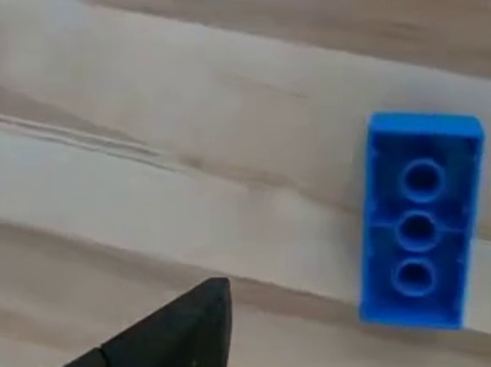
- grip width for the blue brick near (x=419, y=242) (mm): 32
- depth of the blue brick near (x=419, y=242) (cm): 16.5
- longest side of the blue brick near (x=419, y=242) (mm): 67
